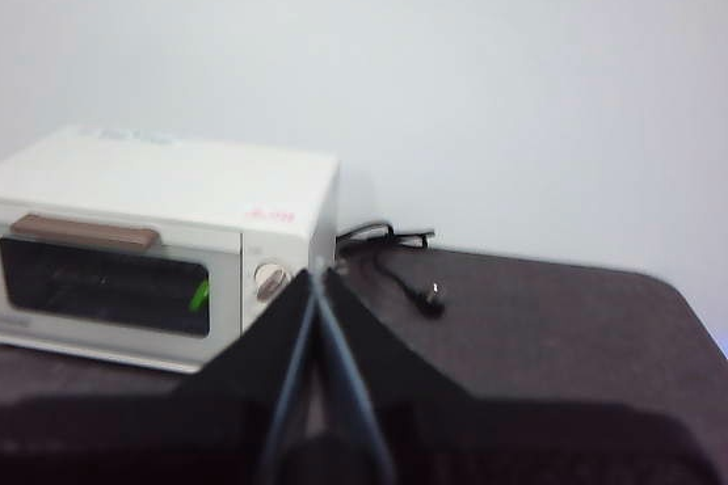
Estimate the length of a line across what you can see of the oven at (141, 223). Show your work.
Actual size ≈ 26.2 cm
Endpoints: (128, 364), (150, 139)
Size in the image = √((150 − 128)² + (364 − 139)²) = 226 px
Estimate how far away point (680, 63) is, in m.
0.779
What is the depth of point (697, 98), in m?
0.792
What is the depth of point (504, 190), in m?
0.888
